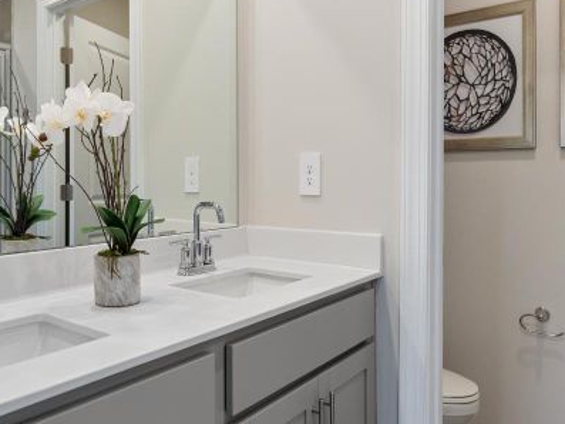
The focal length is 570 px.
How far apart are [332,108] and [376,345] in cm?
74

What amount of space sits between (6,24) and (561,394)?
7.77ft

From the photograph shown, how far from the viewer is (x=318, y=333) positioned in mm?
1410

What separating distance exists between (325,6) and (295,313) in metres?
1.01

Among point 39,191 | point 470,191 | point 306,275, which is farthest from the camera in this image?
point 470,191

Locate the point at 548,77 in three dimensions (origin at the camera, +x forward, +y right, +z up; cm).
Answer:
(238, 104, 54)

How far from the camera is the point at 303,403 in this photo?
4.43ft

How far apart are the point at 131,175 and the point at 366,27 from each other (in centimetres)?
83

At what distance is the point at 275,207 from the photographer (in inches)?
78.0

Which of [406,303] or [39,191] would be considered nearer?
[39,191]

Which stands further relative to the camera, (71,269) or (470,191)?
(470,191)

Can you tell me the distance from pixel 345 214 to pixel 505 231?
100 cm

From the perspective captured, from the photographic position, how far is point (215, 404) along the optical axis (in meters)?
1.09

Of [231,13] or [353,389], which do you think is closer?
[353,389]

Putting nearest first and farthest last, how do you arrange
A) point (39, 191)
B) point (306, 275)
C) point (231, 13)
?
1. point (39, 191)
2. point (306, 275)
3. point (231, 13)

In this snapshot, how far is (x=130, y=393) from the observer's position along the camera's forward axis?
2.95 feet

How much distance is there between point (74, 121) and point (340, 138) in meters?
0.85

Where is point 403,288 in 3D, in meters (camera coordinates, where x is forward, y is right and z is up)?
(1.69, 0.34, -0.22)

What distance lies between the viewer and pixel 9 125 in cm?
133

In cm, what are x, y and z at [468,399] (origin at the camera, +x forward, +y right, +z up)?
(211, 65, -66)

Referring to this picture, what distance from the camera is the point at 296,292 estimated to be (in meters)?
1.41

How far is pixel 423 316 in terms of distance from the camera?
1.66 metres

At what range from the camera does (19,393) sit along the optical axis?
2.43 ft
